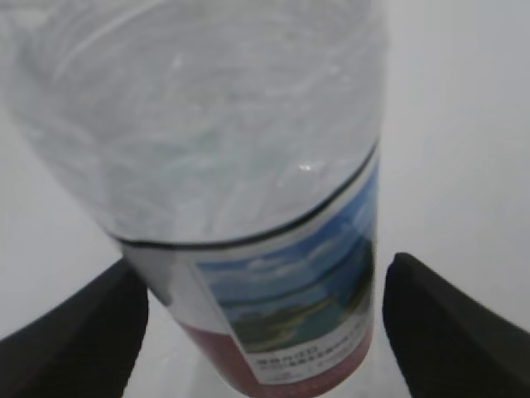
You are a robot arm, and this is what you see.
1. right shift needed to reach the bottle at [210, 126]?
No
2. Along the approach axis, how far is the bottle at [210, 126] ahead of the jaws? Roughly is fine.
About 7 in
